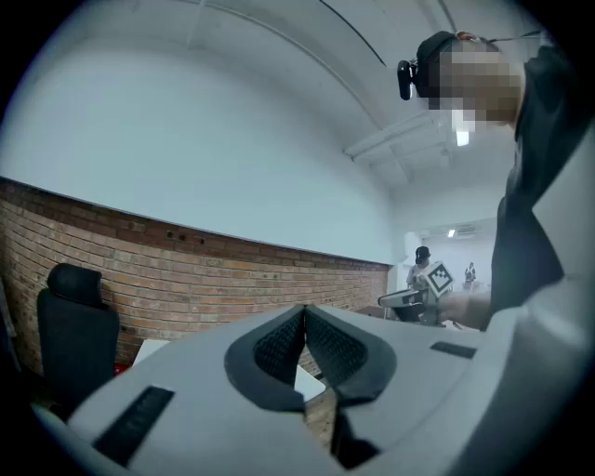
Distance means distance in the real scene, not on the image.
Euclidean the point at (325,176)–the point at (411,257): 9.5 feet
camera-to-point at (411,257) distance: 8.8 feet
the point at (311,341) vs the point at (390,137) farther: the point at (390,137)
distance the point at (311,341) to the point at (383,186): 10.2 feet
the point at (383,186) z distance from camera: 8.1 feet
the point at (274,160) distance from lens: 3.2 feet
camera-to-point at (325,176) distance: 4.3 feet
